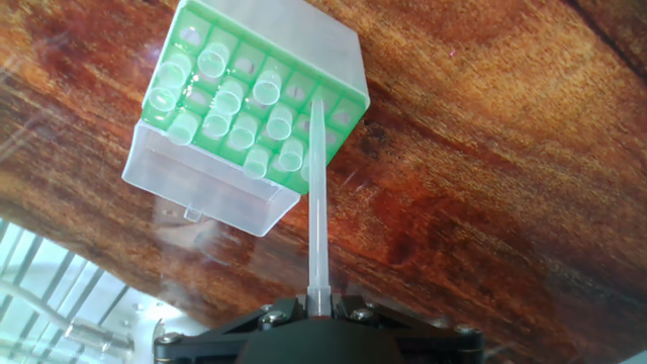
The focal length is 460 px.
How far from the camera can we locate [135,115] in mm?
442

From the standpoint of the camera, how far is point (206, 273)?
1.869 ft

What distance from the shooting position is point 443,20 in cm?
38.2

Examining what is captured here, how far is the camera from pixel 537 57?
39.7 centimetres

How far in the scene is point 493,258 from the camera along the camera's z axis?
1.776ft

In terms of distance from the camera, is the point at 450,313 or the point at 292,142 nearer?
the point at 292,142

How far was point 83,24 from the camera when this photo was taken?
391mm

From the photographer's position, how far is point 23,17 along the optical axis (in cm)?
38.9

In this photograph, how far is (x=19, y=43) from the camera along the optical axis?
0.402 meters

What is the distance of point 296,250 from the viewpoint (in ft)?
1.782

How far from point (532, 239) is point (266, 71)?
1.298ft

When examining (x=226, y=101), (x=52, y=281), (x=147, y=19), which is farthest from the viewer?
(x=52, y=281)

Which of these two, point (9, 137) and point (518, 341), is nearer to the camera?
point (9, 137)

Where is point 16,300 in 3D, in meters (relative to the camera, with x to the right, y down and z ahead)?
(-0.416, 0.165, 0.614)

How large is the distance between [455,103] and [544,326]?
36.8cm

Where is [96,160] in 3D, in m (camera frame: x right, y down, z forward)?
(-0.237, -0.018, 0.473)

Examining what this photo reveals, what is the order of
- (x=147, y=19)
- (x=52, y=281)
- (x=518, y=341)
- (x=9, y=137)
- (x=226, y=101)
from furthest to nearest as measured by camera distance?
1. (x=518, y=341)
2. (x=52, y=281)
3. (x=9, y=137)
4. (x=147, y=19)
5. (x=226, y=101)

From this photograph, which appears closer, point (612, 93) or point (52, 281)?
point (612, 93)

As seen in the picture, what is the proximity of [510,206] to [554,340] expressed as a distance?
0.261 metres

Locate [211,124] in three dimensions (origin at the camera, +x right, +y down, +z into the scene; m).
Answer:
(-0.071, -0.033, 0.284)

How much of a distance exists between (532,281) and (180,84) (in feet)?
1.589

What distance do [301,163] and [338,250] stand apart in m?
0.261

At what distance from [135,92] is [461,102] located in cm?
30.3
